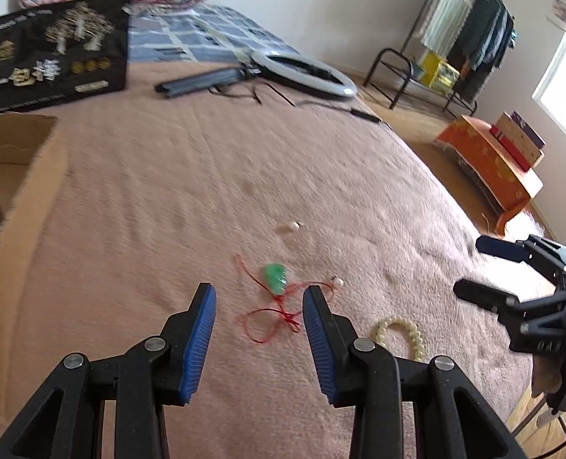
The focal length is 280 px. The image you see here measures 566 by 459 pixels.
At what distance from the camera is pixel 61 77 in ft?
0.790

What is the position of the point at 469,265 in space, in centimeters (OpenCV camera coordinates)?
(27.9, 5.4, 34.3)

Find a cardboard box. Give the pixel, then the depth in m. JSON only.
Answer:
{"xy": [27, 217], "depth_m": 0.137}

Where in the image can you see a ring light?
[304,73]

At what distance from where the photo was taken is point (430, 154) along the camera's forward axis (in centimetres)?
144.3

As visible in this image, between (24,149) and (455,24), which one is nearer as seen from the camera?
(24,149)

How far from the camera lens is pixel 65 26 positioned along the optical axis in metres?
0.201

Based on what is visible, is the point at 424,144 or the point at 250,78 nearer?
the point at 250,78

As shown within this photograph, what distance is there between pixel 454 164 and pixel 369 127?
1407 mm

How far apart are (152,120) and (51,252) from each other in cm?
21.1

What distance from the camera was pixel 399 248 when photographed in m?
0.307

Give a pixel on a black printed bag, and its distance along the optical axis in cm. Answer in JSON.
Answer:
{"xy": [54, 51], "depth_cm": 21.3}

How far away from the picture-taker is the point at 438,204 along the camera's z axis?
412mm

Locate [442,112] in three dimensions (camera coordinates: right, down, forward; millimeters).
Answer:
(1710, -1198, 2385)

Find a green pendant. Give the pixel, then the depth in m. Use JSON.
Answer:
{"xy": [277, 276], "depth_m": 0.230}

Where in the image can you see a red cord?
[272, 320]

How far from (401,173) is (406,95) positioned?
2214 millimetres

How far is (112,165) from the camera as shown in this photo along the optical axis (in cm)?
23.9

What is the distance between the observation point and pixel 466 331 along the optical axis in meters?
0.266

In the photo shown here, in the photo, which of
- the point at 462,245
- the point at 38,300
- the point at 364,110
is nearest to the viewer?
the point at 38,300

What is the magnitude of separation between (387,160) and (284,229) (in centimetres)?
26.5

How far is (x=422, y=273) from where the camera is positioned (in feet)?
0.975

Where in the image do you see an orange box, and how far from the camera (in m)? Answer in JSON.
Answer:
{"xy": [491, 158], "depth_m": 1.254}
